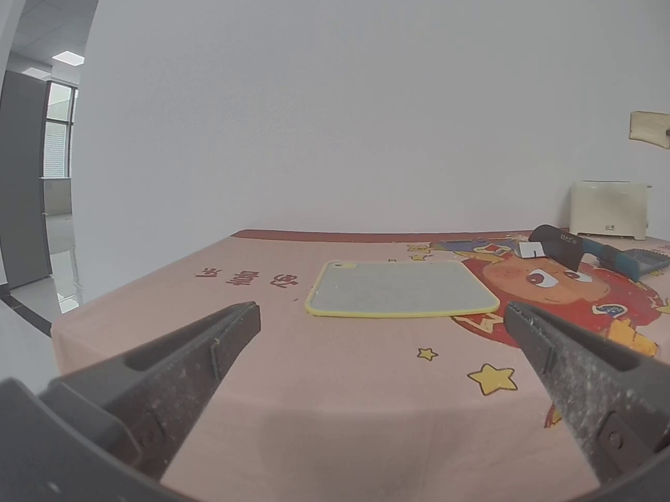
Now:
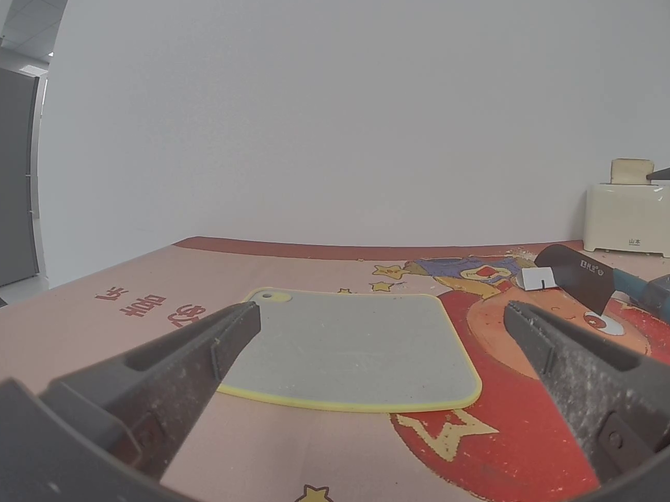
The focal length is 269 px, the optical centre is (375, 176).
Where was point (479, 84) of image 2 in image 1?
[483, 101]
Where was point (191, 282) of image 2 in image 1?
[270, 261]
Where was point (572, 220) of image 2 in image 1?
[559, 212]
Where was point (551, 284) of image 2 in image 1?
[541, 253]
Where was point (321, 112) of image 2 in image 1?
[357, 124]
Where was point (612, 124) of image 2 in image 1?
[594, 131]
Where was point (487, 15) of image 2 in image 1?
[490, 43]
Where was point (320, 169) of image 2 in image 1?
[357, 171]
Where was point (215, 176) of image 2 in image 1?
[264, 177]
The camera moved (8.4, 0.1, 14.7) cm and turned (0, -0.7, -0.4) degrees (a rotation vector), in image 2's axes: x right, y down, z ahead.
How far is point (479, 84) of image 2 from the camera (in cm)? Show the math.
Match in image 1: (483, 101)
Lens distortion: too large to triangulate
Estimated depth ≈ 62.0 cm
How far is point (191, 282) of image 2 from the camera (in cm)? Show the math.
Match in image 1: (270, 261)
Lens distortion: too large to triangulate
Estimated depth ≈ 35.0 cm
